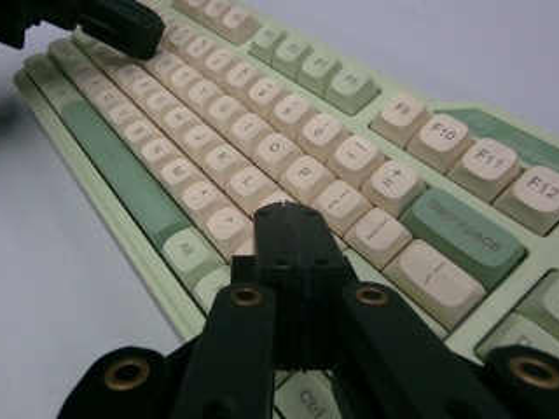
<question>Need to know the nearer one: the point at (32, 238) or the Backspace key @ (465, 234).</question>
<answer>the Backspace key @ (465, 234)</answer>
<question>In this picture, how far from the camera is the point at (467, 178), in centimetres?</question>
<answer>roughly 14.2 centimetres</answer>
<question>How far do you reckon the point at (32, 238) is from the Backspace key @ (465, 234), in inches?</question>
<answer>roughly 8.1 inches</answer>
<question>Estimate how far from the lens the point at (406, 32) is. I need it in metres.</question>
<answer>roughly 0.243 metres</answer>
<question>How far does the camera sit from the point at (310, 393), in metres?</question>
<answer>roughly 0.114 metres</answer>
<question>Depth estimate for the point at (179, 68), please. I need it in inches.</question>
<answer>roughly 8.1 inches</answer>
